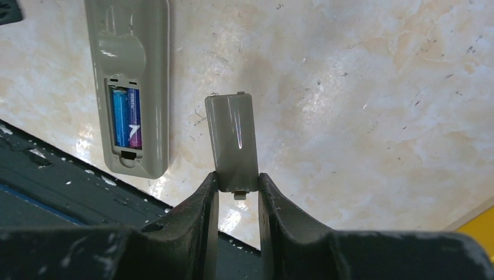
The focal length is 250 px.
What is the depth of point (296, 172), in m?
0.202
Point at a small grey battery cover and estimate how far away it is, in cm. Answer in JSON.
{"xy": [229, 108], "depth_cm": 12.5}
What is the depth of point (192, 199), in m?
0.100
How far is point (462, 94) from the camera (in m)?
0.166
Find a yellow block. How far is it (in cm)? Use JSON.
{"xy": [479, 227], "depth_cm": 19.7}
